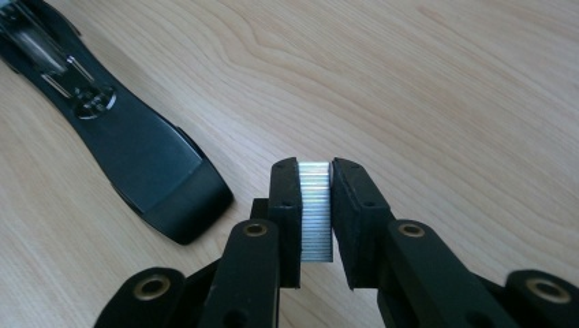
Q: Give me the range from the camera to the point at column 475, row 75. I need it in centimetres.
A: 20.3 cm
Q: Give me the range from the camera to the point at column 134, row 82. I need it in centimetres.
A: 21.3 cm
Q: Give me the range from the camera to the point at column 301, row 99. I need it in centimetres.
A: 20.1 cm
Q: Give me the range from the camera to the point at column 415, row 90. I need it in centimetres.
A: 20.0 cm
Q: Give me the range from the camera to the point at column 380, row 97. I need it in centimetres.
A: 19.9 cm
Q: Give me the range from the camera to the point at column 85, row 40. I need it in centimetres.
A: 23.1 cm
